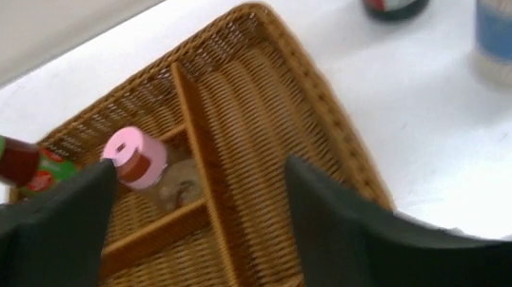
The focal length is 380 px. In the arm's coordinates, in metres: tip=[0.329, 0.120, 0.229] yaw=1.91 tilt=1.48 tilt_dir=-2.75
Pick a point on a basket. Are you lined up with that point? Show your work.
Basket: at (208, 270)
Spot straight below the gripper: (344, 264)
Gap right in the image ≈ -0.120 m
Gap up in the image ≈ 0.008 m
Image right, in the arm's axes = (cos(yaw), sin(yaw)) = (cos(1.91), sin(1.91)) = (-0.333, 0.943)
Image up, in the arm's axes = (-sin(yaw), cos(yaw)) = (-0.943, -0.333)
Move = gap right × image right + gap up × image up = -0.120 × (-0.333, 0.943) + 0.008 × (-0.943, -0.333) = (0.032, -0.116) m
Target = tip + move = (0.329, 0.120) + (0.032, -0.116) = (0.361, 0.004) m
Length of the move = √(0.032² + (-0.116)²) = 0.120 m
Lined up (within 0.02 m)? 0.120 ≥ 0.02, so no
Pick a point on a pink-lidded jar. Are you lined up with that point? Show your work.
Pink-lidded jar: at (158, 170)
Spot straight below the gripper: (344, 264)
Gap right in the image ≈ -0.118 m
Gap up in the image ≈ 0.077 m
Image right, in the arm's axes = (cos(yaw), sin(yaw)) = (cos(1.91), sin(1.91)) = (-0.333, 0.943)
Image up, in the arm's axes = (-sin(yaw), cos(yaw)) = (-0.943, -0.333)
Move = gap right × image right + gap up × image up = -0.118 × (-0.333, 0.943) + 0.077 × (-0.943, -0.333) = (-0.033, -0.137) m
Target = tip + move = (0.329, 0.120) + (-0.033, -0.137) = (0.296, -0.017) m
Length of the move = √((-0.033)² + (-0.137)²) = 0.141 m
Lined up (within 0.02 m)? 0.141 ≥ 0.02, so no
